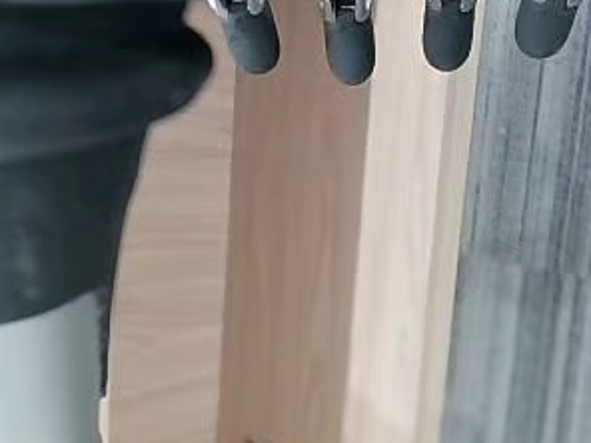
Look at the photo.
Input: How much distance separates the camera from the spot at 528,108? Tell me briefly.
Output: From the lens, the spot at 528,108 is about 26.9in away.
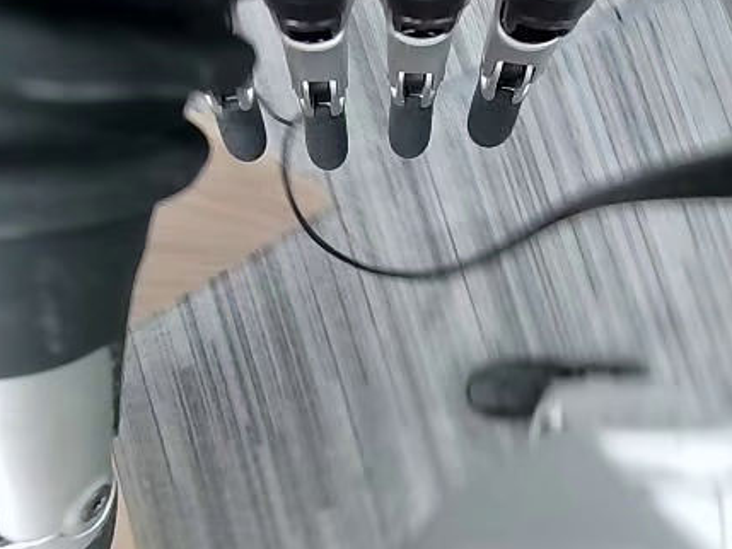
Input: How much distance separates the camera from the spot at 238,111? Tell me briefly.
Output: From the lens, the spot at 238,111 is about 5.4in away.
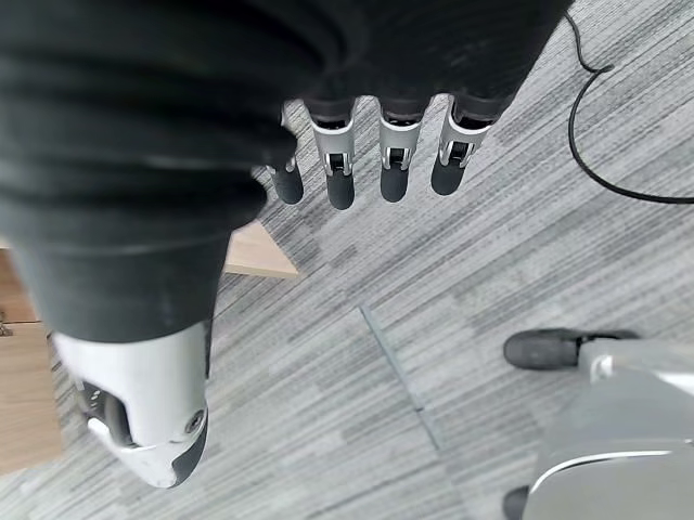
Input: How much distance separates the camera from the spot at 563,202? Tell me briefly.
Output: From the lens, the spot at 563,202 is about 20.9in away.
